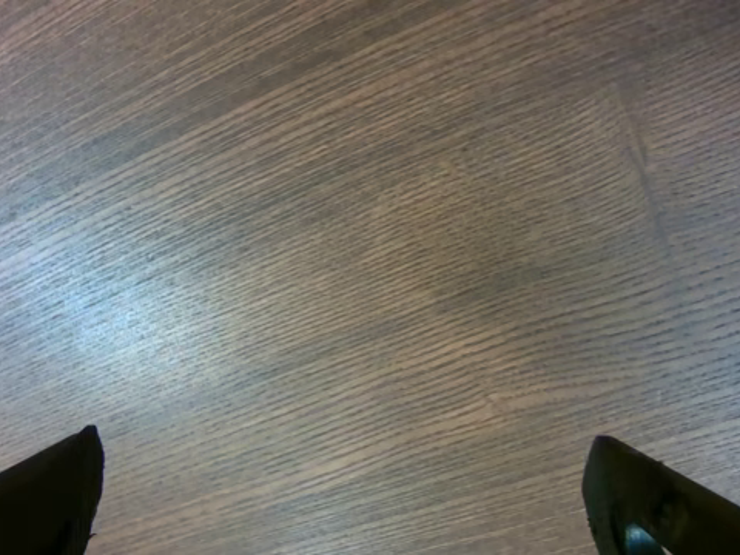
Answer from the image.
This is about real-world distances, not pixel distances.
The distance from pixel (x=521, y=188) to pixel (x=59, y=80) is 180 mm.
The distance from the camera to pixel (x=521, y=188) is 179 mm.
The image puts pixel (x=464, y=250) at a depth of 184 mm.
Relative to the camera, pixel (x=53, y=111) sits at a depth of 189 mm.
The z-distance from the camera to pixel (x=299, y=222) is 187 mm.
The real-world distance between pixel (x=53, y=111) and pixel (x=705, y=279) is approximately 250 mm.
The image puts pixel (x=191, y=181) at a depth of 188 mm.
